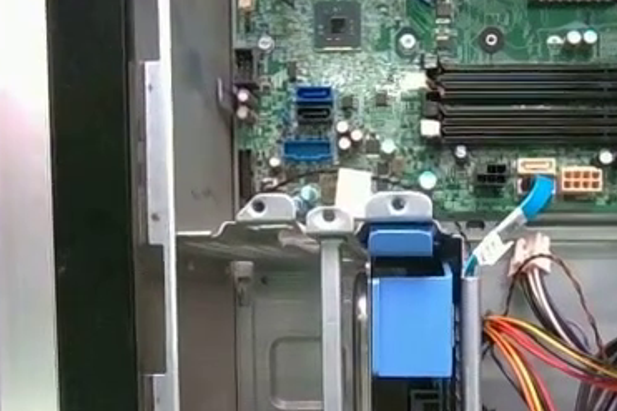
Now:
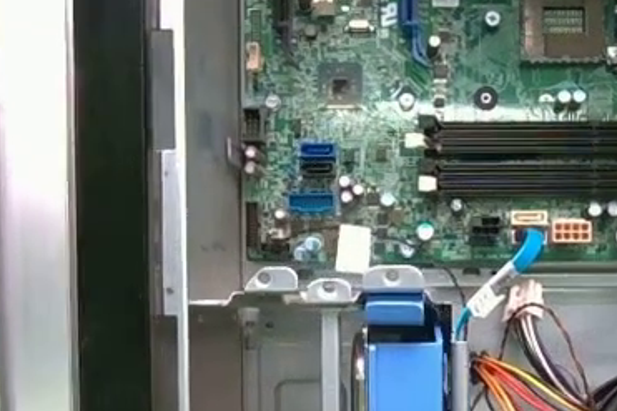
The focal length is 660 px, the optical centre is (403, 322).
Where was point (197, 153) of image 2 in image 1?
[185, 93]
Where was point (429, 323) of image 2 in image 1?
[438, 256]
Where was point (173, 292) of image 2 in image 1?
[159, 219]
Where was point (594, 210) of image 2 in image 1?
[605, 158]
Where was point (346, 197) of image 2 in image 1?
[344, 143]
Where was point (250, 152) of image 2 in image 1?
[242, 95]
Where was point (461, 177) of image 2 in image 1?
[465, 122]
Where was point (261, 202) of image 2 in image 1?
[255, 150]
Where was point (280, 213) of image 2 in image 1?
[274, 162]
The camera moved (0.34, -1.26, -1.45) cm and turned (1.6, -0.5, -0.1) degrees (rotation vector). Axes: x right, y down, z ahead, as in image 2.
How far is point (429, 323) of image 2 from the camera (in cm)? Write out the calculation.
Match in image 1: (438, 256)
Lens distortion: small
Corrected for the turn = (438, 256) rotated by (-1.6, 0.5, 0.1) degrees = (444, 275)
Disparity in y = 275 − 323 = -48 px
Pixels from centre = 275 − 322 = -47 px
Depth = (focal length × move down − pixels from centre × move ahead) ÷ disparity = (660 × (-1.26) − (-47) × (-1.45)) ÷ (-48) = (-831.6 − 68.15) ÷ (-48) = -899.75 ÷ (-48) = 18.7 cm
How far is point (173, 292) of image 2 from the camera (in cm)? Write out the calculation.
Match in image 1: (159, 219)
Lens distortion: small
Corrected for the turn = (159, 219) rotated by (-1.6, 0.5, 0.1) degrees = (167, 238)
Disparity in y = 238 − 292 = -54 px
Pixels from centre = 238 − 322 = -84 px
Depth = (focal length × move down − pixels from centre × move ahead) ÷ disparity = (660 × (-1.26) − (-84) × (-1.45)) ÷ (-54) = (-831.6 − 121.8) ÷ (-54) = -953.4 ÷ (-54) = 17.7 cm
